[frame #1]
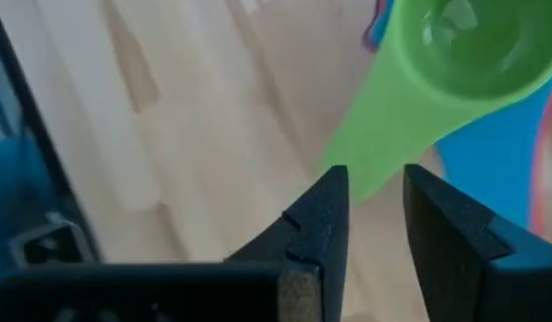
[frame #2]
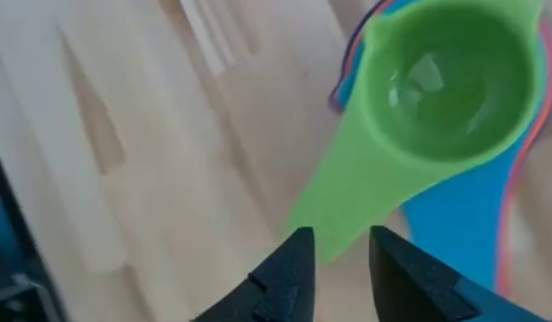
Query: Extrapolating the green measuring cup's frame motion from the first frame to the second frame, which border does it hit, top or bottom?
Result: bottom
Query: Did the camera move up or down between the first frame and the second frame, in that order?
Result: up
